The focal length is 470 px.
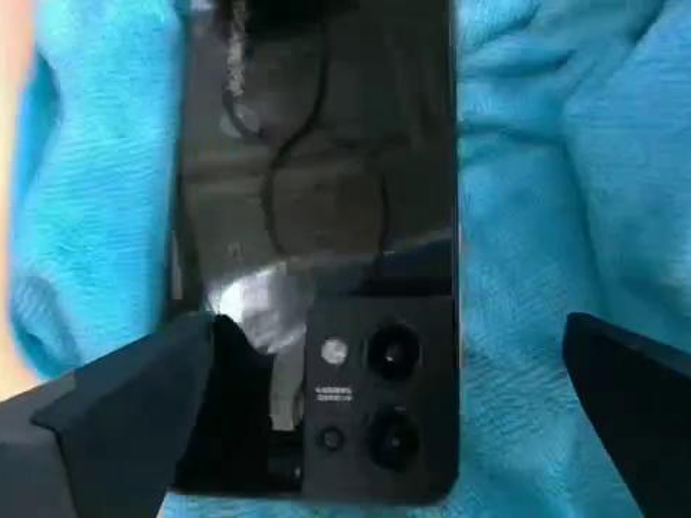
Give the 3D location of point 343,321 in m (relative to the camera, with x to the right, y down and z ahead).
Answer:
(0.000, 0.014, 0.109)

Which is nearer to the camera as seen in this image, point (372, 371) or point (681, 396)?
point (681, 396)

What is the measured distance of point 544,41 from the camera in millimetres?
120

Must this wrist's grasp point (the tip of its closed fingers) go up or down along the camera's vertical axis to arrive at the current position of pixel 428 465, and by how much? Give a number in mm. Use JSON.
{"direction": "down", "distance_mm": 25}

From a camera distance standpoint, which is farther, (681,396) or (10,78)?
(10,78)

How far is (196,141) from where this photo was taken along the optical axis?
0.125 m

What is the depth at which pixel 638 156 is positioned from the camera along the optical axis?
0.108 meters

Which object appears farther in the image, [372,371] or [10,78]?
[10,78]

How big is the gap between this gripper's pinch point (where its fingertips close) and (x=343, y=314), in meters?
0.015

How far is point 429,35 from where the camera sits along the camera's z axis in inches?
4.66

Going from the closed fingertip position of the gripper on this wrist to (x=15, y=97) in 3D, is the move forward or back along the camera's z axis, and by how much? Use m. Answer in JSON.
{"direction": "forward", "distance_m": 0.034}

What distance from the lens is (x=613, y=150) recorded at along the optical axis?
11.0cm

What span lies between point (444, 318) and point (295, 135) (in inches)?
2.32

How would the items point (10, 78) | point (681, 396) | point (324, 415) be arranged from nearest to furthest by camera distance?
point (681, 396) < point (324, 415) < point (10, 78)

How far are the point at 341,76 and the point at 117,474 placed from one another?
0.099 metres

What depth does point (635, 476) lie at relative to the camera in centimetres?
8.4

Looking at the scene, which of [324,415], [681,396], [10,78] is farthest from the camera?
[10,78]

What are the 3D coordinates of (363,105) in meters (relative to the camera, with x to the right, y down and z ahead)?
(0.005, -0.039, 0.120)

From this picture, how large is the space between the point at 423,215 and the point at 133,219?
7.6 centimetres

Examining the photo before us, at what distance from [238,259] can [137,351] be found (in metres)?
0.039

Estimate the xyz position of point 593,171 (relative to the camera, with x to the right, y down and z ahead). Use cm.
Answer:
(6.0, -2.1, 11.1)

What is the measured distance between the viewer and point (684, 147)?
10.4 cm

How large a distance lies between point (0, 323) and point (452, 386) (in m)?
0.124

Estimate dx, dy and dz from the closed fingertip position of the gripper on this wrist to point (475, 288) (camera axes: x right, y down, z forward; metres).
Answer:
(0.018, -0.012, 0.006)

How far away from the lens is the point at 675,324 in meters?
0.102

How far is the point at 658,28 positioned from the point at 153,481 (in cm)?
14.6

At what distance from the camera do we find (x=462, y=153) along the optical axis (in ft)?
0.396
